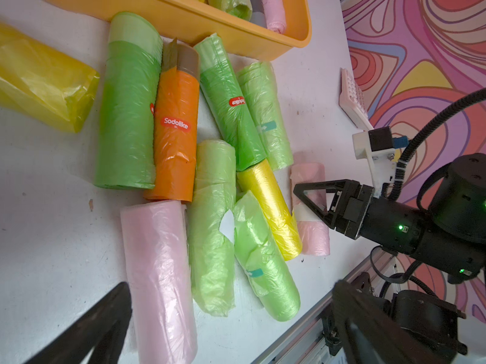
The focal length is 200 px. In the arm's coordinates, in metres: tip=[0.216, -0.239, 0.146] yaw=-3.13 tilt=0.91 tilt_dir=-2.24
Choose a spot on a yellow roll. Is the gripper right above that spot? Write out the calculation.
Yellow roll: pixel (257, 181)
Going straight down, the gripper lands at: (161, 264)
Offset right in the image ~ 0.118 m
Offset up in the image ~ 0.076 m
Image right, in the arm's axes = (cos(yaw), sin(yaw)) = (cos(-3.13), sin(-3.13)) = (-1.000, -0.012)
Image up, in the arm's axes = (-sin(yaw), cos(yaw)) = (0.012, -1.000)
Move = offset right * image right + offset up * image up = 0.118 * (-1.000, -0.012) + 0.076 * (0.012, -1.000) = (-0.117, -0.077) m
Target = tip + move = (0.216, -0.239) + (-0.117, -0.077) = (0.099, -0.316) m
Distance to move = sqrt((-0.117)**2 + (-0.077)**2) = 0.140 m
Lined up (within 0.02 m)? 0.140 >= 0.02, so no
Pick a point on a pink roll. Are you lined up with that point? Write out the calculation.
Pink roll: pixel (152, 223)
Going straight down, the gripper lands at: (161, 264)
Offset right in the image ~ -0.009 m
Offset up in the image ~ 0.030 m
Image right, in the arm's axes = (cos(yaw), sin(yaw)) = (cos(-3.13), sin(-3.13)) = (-1.000, -0.012)
Image up, in the arm's axes = (-sin(yaw), cos(yaw)) = (0.012, -1.000)
Move = offset right * image right + offset up * image up = -0.009 * (-1.000, -0.012) + 0.030 * (0.012, -1.000) = (0.009, -0.030) m
Target = tip + move = (0.216, -0.239) + (0.009, -0.030) = (0.225, -0.269) m
Distance to move = sqrt(0.009**2 + (-0.030)**2) = 0.031 m
Lined up (within 0.02 m)? 0.031 >= 0.02, so no
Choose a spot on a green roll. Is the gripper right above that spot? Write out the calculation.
Green roll: pixel (126, 168)
Going straight down, the gripper lands at: (161, 264)
Offset right in the image ~ -0.030 m
Offset up in the image ~ 0.070 m
Image right, in the arm's axes = (cos(yaw), sin(yaw)) = (cos(-3.13), sin(-3.13)) = (-1.000, -0.012)
Image up, in the arm's axes = (-sin(yaw), cos(yaw)) = (0.012, -1.000)
Move = offset right * image right + offset up * image up = -0.030 * (-1.000, -0.012) + 0.070 * (0.012, -1.000) = (0.031, -0.070) m
Target = tip + move = (0.216, -0.239) + (0.031, -0.070) = (0.247, -0.309) m
Distance to move = sqrt(0.031**2 + (-0.070)**2) = 0.077 m
Lined up (within 0.02 m)? 0.077 >= 0.02, so no
